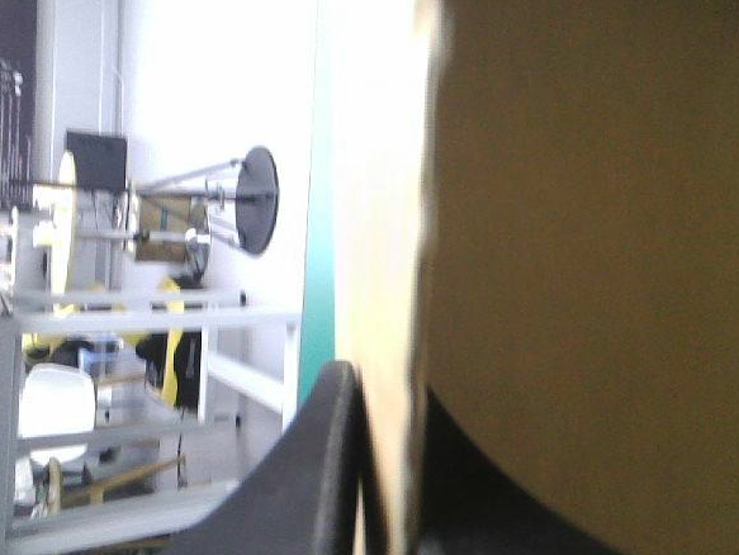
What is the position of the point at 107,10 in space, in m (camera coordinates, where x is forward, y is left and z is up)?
(4.611, 1.968, 2.006)

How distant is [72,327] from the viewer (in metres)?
1.541

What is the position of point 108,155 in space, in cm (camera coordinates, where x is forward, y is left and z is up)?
(466.7, 196.1, 92.2)

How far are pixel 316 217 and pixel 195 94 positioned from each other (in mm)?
3126

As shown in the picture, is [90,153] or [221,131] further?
[90,153]

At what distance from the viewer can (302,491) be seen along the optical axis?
3.00 inches

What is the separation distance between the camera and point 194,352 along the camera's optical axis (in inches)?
119.76

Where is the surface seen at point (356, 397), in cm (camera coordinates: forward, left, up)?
(10.4, 0.2, -2.0)

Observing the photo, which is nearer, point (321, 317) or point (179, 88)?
point (321, 317)

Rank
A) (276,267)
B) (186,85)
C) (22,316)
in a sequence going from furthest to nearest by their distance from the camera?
(186,85) → (276,267) → (22,316)

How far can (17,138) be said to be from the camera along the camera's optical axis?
4369 mm

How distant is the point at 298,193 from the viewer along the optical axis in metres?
2.351

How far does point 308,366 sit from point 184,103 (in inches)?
132.00

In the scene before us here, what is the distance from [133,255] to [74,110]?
6.314ft

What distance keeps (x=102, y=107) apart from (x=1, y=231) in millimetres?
1306

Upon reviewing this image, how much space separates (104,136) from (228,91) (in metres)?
2.123

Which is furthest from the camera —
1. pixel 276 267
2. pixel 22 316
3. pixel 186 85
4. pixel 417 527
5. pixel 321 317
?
pixel 186 85

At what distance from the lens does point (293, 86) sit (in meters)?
2.386

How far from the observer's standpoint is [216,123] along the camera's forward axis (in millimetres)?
3123

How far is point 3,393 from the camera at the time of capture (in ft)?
5.070

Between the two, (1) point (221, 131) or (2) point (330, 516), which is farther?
(1) point (221, 131)

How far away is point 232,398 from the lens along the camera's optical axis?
2831 millimetres

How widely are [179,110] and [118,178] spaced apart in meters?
1.304
